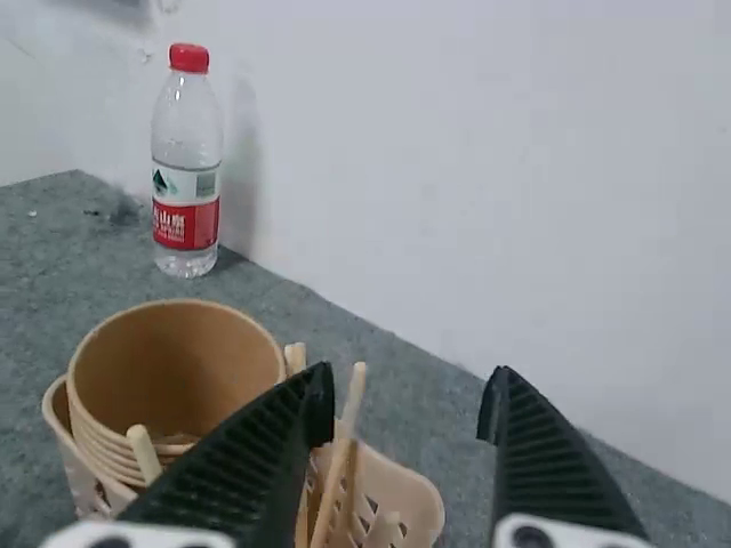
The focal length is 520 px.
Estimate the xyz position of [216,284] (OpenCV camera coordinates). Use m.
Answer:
(-0.144, 0.015, 0.522)

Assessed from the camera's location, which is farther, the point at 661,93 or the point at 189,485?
the point at 661,93

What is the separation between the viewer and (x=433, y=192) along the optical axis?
0.444m

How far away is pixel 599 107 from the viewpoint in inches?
14.10

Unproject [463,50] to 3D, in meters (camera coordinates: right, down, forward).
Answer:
(0.077, -0.164, 0.388)

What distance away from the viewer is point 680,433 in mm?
415

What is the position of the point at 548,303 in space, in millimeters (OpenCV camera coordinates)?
(156, 27, 429)

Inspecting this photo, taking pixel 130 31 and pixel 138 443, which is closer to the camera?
pixel 138 443

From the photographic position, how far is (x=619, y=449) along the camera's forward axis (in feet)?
1.464

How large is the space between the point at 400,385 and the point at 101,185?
0.452 m

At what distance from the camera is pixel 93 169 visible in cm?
67.0

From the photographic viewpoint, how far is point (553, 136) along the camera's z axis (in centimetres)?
38.0

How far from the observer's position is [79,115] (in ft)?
2.103

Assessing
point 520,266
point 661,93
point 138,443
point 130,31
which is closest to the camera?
point 138,443

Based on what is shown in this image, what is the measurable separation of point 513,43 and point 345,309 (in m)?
0.282

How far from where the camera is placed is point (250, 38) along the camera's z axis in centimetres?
47.6

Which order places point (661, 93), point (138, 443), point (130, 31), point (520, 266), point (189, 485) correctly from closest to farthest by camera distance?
1. point (189, 485)
2. point (138, 443)
3. point (661, 93)
4. point (520, 266)
5. point (130, 31)

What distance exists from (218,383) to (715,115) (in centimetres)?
33.9

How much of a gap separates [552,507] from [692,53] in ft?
1.124

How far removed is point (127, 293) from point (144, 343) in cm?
28.5

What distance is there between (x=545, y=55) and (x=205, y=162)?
300mm

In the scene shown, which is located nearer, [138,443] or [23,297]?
[138,443]

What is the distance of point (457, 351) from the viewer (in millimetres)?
493
